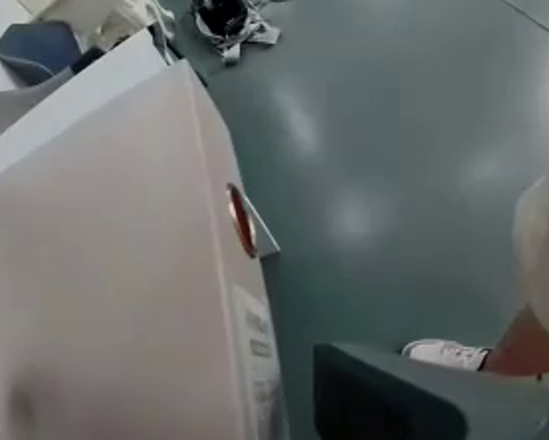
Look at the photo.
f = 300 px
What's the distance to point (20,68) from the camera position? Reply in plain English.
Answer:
The depth of point (20,68) is 67.3 cm.
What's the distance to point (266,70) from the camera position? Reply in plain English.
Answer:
The depth of point (266,70) is 140.3 cm.
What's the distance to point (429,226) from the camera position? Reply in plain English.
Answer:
The depth of point (429,226) is 93.2 cm.
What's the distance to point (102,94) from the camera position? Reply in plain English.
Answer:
The depth of point (102,94) is 27.9 cm.
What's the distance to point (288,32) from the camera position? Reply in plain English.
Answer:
The depth of point (288,32) is 149.9 cm.
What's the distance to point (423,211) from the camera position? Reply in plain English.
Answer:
The depth of point (423,211) is 95.7 cm.
